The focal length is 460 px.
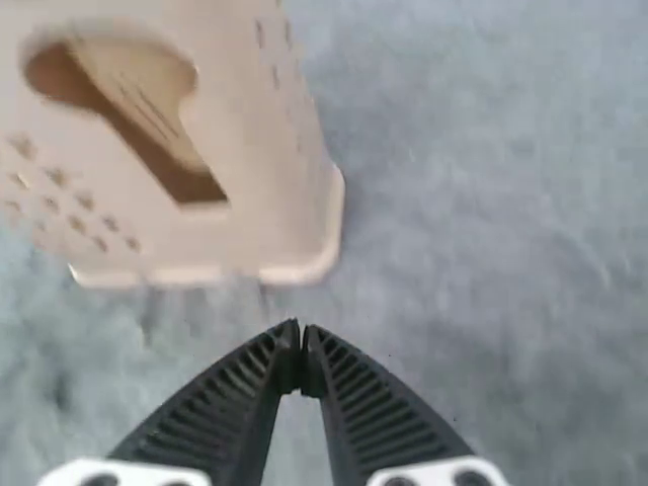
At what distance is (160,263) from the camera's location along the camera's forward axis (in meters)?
0.216

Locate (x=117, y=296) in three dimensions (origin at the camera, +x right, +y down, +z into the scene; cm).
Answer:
(-10.0, 2.8, 22.8)

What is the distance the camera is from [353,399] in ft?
0.320

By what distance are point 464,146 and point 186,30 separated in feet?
0.481

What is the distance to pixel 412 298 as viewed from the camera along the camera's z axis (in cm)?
18.7

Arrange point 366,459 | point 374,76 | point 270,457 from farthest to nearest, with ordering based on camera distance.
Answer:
point 374,76, point 270,457, point 366,459

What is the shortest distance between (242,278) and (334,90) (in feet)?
0.380

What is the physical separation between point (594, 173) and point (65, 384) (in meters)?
0.250

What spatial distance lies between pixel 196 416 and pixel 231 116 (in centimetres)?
7.8

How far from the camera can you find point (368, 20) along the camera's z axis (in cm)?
27.2

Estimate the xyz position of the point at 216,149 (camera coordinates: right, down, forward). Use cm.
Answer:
(-3.1, -2.7, 13.8)

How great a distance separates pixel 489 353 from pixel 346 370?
0.085 metres

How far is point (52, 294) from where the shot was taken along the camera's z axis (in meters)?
0.241

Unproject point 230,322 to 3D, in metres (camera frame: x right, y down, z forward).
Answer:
(-0.040, 0.037, 0.204)

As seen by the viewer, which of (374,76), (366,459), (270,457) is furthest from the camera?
(374,76)

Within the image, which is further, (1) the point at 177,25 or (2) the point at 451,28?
(2) the point at 451,28

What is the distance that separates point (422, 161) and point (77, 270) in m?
0.179

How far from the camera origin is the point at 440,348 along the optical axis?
17.6cm

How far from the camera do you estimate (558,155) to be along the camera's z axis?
19.9 centimetres

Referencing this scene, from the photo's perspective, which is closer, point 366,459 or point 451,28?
point 366,459

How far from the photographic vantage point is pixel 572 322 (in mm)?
169

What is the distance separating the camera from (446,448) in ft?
0.272

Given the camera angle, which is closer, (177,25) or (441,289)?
(177,25)
